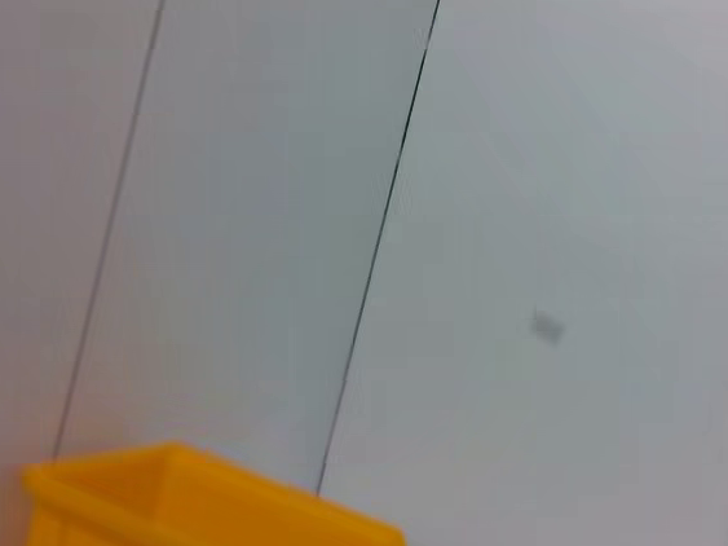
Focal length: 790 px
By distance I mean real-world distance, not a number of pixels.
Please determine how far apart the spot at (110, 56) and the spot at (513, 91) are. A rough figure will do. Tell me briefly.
Around 0.47 meters.

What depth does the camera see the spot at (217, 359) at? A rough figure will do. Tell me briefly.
Roughly 0.63 meters.

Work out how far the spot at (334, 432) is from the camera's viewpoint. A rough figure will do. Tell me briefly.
Depth: 0.87 meters.

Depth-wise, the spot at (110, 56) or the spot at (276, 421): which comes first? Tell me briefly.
The spot at (110, 56) is closer to the camera.

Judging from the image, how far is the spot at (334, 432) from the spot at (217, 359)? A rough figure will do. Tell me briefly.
It's about 0.28 meters.

